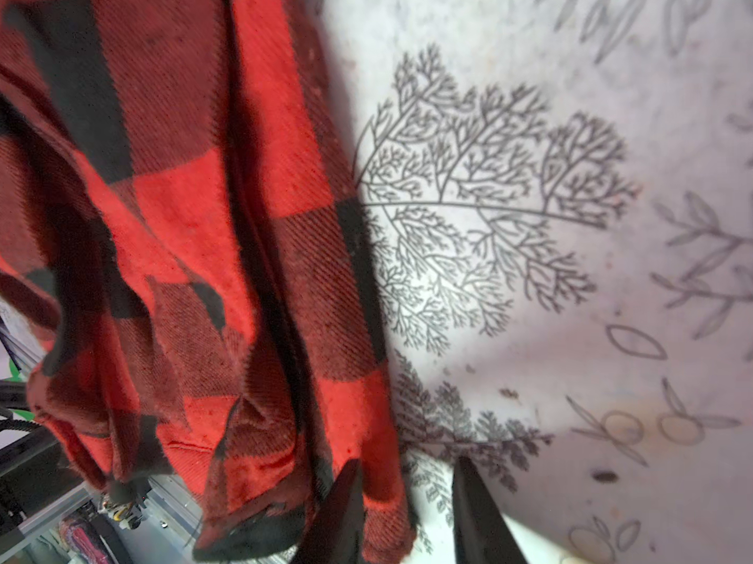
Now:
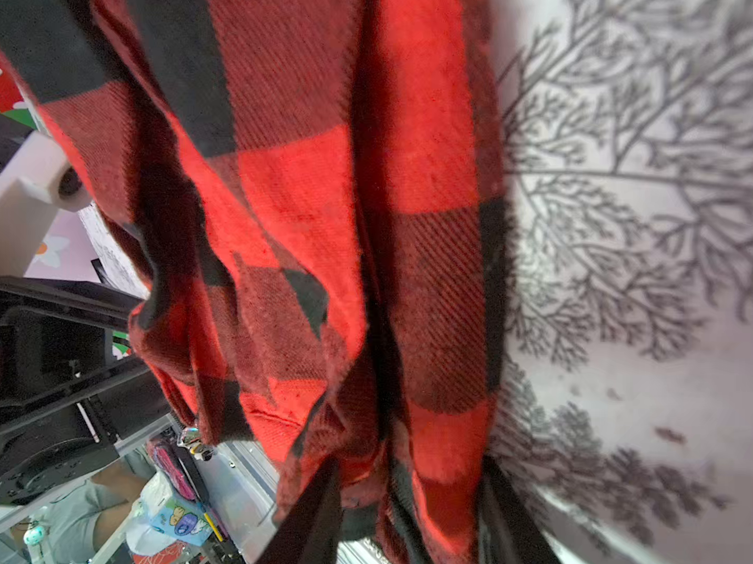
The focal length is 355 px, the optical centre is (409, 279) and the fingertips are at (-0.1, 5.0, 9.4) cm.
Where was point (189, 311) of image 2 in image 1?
[98, 351]
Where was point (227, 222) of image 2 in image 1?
[139, 246]
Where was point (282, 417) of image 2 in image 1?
[198, 444]
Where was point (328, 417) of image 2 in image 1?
[246, 409]
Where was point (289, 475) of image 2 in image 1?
[215, 483]
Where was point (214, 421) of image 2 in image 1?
[130, 456]
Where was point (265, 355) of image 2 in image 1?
[181, 373]
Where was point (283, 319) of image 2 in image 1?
[196, 334]
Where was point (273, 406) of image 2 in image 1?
[188, 432]
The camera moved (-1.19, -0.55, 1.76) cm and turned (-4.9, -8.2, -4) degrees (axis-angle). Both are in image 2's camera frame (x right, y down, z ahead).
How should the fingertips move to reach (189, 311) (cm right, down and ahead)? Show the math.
Match in image 1: (98, 351)
Lens distortion: small, but non-square pixels can throw off triangulation
Estimated depth: about 14.2 cm
Right of the camera = (x - centre x) * depth / focal length = (189 - 409) * 14.2 / 355 = -8.8 cm
Down from the camera = (y - centre y) * depth / focal length = (311 - 279) * 14.2 / 355 = 1.3 cm
Offset = (right, down, depth) - fingertips = (-8.8, 1.3, 14.2) - (-0.1, 5.0, 9.4) = (-8.7, -3.7, 4.8) cm
Between the fingers? no
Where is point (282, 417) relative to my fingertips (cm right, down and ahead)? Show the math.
Match in image 1: (198, 444)
Lens distortion: small
Without the rotation = (198, 444) rotated by (4.9, 8.2, 4) degrees = (258, 387)
Shift in y = 387 - 417 = -30 px
Pixels from centre = 387 - 279 = 108 px
Depth = (focal length * move down - pixels from centre * move ahead) / shift = (355 * (-0.55) - 108 * 1.76) / (-30) = (-195.25 - 190.08) / (-30) = -385.33 / (-30) = 12.8 cm
Right of the camera: about -4.6 cm
Down from the camera: about 4.7 cm
Offset = (right, down, depth) - fingertips = (-4.6, 4.7, 12.8) - (-0.1, 5.0, 9.4) = (-4.5, -0.3, 3.4) cm
Between the fingers? no
